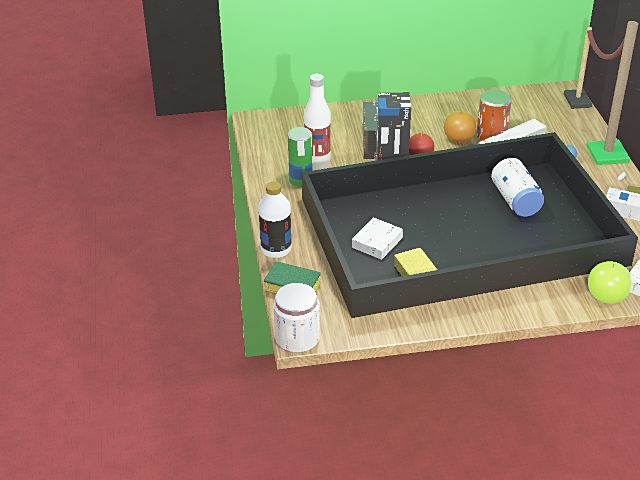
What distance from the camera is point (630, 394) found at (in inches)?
121.30

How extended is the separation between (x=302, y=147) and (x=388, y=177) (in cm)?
20.7

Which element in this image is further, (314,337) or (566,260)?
(566,260)

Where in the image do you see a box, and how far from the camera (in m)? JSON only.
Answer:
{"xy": [393, 125], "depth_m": 2.350}

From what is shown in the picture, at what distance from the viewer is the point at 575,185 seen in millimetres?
2366

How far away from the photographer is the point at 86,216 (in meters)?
3.757

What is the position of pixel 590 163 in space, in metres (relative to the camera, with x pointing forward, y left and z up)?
(2.483, -0.629, 0.178)

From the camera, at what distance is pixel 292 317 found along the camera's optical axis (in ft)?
6.405

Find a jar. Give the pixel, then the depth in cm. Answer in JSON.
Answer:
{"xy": [517, 187], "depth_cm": 229.1}

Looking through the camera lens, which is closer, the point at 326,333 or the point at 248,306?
the point at 326,333

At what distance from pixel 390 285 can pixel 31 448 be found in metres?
1.378

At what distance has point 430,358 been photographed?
3.201 m

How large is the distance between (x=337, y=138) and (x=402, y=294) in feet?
2.030

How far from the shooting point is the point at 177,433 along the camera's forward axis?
2982 millimetres

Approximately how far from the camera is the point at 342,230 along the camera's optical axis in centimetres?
229.1

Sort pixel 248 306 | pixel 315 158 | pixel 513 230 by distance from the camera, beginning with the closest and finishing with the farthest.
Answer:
pixel 513 230, pixel 315 158, pixel 248 306

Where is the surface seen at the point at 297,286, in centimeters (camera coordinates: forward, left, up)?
(199.3, 4.2, -8.7)

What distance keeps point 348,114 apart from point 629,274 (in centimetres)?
87.2

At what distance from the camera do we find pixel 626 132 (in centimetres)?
351.5
